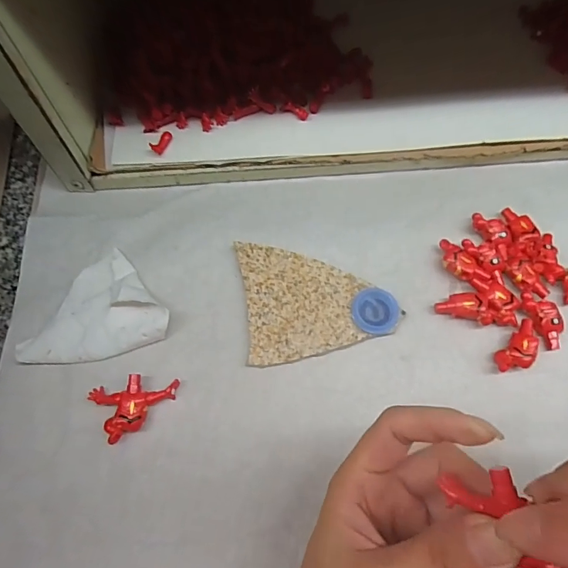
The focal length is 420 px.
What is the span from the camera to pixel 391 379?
256mm

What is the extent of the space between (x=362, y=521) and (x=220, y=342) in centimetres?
13.5

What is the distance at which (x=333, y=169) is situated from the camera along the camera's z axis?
31.0cm

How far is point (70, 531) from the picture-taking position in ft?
0.72

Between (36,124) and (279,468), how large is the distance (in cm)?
24.6

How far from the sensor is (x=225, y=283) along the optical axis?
0.28m

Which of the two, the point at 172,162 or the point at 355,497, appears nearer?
the point at 355,497

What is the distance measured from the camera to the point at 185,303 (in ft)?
0.90

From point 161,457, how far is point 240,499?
0.166 ft

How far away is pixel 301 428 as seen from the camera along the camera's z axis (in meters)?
0.24

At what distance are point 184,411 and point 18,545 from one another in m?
0.10

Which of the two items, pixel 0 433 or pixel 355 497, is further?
pixel 0 433

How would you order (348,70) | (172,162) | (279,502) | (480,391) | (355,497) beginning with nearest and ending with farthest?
(355,497) < (279,502) < (480,391) < (172,162) < (348,70)

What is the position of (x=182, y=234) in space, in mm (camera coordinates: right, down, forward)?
(-71, -35, 294)

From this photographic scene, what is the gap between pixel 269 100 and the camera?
313 mm

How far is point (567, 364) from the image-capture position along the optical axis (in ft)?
0.85

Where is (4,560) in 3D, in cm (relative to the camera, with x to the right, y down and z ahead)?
(-14.0, 13.9, 20.9)

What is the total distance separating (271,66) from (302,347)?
217 mm

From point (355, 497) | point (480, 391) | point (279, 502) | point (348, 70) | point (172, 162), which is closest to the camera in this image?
point (355, 497)

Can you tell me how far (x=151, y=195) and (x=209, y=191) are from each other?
42 mm

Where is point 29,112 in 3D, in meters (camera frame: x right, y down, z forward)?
(-0.145, -0.098, 0.238)

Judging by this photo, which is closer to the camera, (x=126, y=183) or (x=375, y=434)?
(x=375, y=434)

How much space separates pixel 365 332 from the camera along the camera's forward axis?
0.26 meters
